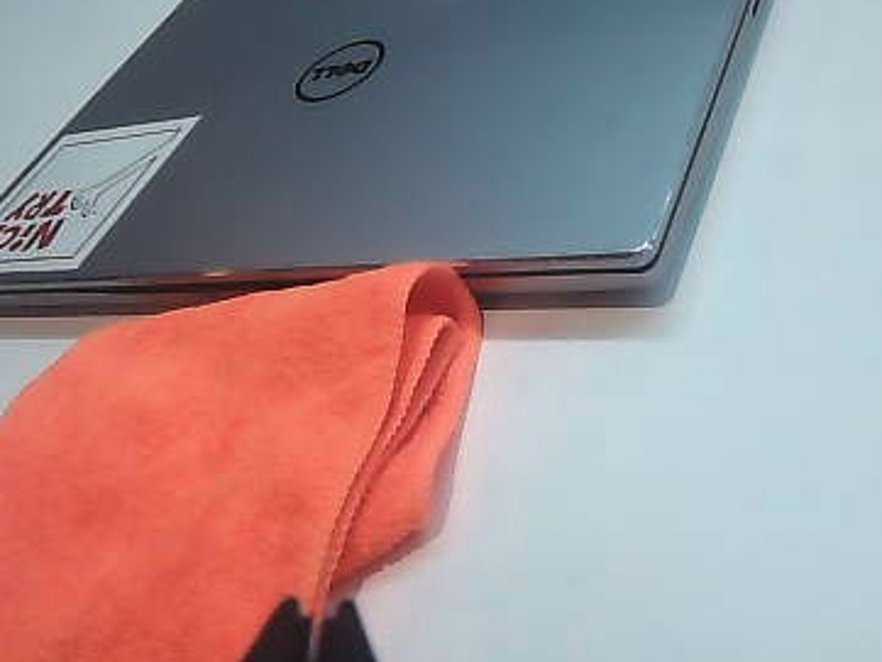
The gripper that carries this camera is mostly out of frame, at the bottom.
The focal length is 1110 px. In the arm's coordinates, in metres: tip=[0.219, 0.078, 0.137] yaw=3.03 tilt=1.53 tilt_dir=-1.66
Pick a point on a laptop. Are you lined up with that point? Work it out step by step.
Laptop: pixel (460, 101)
Spot straight below the gripper: below the picture
Offset right in the picture ≈ -0.023 m
Offset up in the picture ≈ 0.279 m
Picture right, in the arm's axes = (cos(yaw), sin(yaw)) = (cos(3.03), sin(3.03)) = (-0.994, 0.111)
Picture up, in the arm's axes = (-sin(yaw), cos(yaw)) = (-0.111, -0.994)
Move = offset right * picture right + offset up * picture up = -0.023 * (-0.994, 0.111) + 0.279 * (-0.111, -0.994) = (-0.008, -0.280) m
Goal = tip + move = (0.219, 0.078) + (-0.008, -0.280) = (0.211, -0.202) m
Length of the move = sqrt((-0.008)^2 + (-0.280)^2) = 0.280 m
Lined up (within 0.02 m)? 0.280 >= 0.02, so no
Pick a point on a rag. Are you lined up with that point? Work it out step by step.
Rag: pixel (167, 514)
Spot straight below the gripper: below the picture
Offset right in the picture ≈ -0.113 m
Offset up in the picture ≈ 0.138 m
Picture right, in the arm's axes = (cos(yaw), sin(yaw)) = (cos(3.03), sin(3.03)) = (-0.994, 0.111)
Picture up, in the arm's axes = (-sin(yaw), cos(yaw)) = (-0.111, -0.994)
Move = offset right * picture right + offset up * picture up = -0.113 * (-0.994, 0.111) + 0.138 * (-0.111, -0.994) = (0.097, -0.150) m
Goal = tip + move = (0.219, 0.078) + (0.097, -0.150) = (0.316, -0.072) m
Length of the move = sqrt(0.097^2 + (-0.150)^2) = 0.179 m
Lined up (within 0.02 m)? 0.179 >= 0.02, so no
